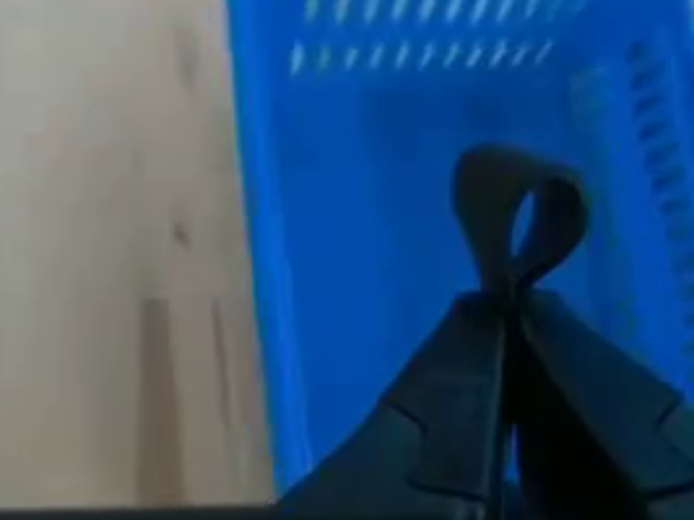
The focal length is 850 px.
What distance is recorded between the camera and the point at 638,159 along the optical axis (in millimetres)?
216

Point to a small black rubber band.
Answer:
(515, 211)

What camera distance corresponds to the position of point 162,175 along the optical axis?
219mm

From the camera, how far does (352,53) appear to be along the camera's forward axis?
213 millimetres

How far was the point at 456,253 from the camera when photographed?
0.764 feet

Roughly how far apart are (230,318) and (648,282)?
10.9cm

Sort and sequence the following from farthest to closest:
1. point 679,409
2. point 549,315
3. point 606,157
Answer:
point 606,157 → point 549,315 → point 679,409

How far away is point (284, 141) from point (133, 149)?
0.04 metres

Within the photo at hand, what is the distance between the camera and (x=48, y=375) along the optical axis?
208mm

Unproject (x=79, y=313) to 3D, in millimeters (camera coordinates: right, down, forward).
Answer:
(-63, 12, 211)

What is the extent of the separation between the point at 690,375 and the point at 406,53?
4.32 inches

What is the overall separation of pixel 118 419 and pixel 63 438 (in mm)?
12

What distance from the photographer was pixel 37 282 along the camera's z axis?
0.688 feet

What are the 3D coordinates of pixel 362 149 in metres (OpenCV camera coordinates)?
(0.005, -0.030, 0.229)

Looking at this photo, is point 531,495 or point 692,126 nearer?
point 531,495

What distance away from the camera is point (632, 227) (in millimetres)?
221

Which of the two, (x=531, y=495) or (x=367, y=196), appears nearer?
(x=531, y=495)

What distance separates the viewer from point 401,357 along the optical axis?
0.734ft
